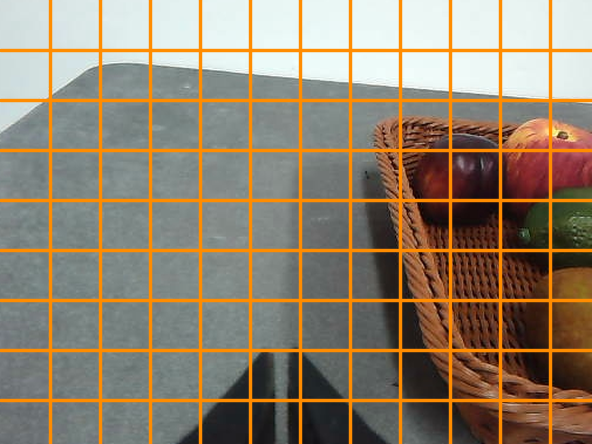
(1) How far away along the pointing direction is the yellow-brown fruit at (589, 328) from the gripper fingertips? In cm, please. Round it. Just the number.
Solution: 11
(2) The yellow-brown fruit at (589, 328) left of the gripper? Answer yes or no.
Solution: No.
